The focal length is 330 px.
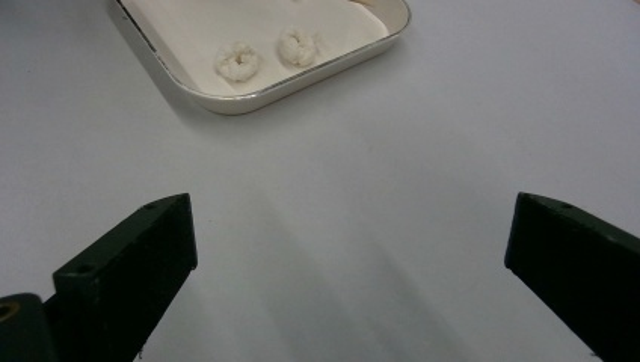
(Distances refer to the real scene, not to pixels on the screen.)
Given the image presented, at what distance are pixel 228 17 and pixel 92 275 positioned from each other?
18.8 cm

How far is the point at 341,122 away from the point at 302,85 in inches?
1.11

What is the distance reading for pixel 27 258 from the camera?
11.9cm

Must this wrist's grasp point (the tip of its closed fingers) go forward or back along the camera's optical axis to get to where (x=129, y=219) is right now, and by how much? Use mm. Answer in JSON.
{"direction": "back", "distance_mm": 40}

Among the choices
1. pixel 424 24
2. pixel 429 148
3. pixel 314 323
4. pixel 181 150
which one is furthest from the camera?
pixel 424 24

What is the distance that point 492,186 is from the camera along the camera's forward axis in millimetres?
165

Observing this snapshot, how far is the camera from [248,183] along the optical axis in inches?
5.80

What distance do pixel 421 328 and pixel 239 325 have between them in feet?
0.225

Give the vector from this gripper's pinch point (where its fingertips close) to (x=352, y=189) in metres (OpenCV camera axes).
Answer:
(0.007, -0.003, 0.041)

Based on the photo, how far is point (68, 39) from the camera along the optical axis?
178 millimetres

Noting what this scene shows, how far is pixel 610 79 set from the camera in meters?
0.226

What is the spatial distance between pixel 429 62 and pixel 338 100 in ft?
0.238

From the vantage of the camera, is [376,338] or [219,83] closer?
[376,338]

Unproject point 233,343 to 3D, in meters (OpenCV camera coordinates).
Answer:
(-0.030, 0.057, 0.114)

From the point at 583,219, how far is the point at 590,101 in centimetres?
19.4

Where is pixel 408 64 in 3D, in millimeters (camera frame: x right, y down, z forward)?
(56, -73, 205)

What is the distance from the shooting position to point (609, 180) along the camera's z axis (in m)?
0.178

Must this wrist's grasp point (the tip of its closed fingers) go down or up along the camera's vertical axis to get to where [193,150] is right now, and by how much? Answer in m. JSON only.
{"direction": "up", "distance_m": 0.021}

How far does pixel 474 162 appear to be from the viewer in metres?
0.172

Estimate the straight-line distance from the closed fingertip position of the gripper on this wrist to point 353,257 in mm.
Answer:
35

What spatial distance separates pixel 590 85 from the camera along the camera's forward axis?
21.9 cm

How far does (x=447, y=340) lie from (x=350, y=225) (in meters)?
0.057

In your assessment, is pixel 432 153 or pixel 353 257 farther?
pixel 432 153

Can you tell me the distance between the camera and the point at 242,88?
17.2cm

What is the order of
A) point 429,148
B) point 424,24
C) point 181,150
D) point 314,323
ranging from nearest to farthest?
point 314,323 < point 181,150 < point 429,148 < point 424,24

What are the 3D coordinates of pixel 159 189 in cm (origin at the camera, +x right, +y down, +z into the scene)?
(-6.9, 0.4, 14.0)

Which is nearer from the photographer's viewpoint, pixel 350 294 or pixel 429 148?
pixel 350 294
